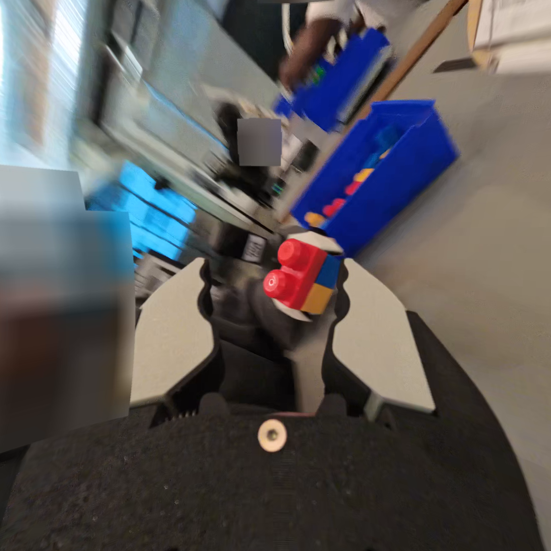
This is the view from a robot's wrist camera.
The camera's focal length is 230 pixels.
Query: Check which of point (248, 79) and point (207, 327) is farther from the camera.
Result: Point (248, 79).
Query: Camera-wise, point (145, 31) or point (288, 526), which is closer?
Result: Point (288, 526).
Query: What distance is there between point (408, 434) and point (248, 79)?
Result: 5.298m.
Query: Give me the range from the camera to point (408, 434).
Result: 0.053m.
Query: Given point (453, 363) and point (152, 7), return the one farther from the camera.
Result: Point (152, 7).
Query: Estimate the true distance between point (152, 7) and point (145, 31).
Result: 0.278m.
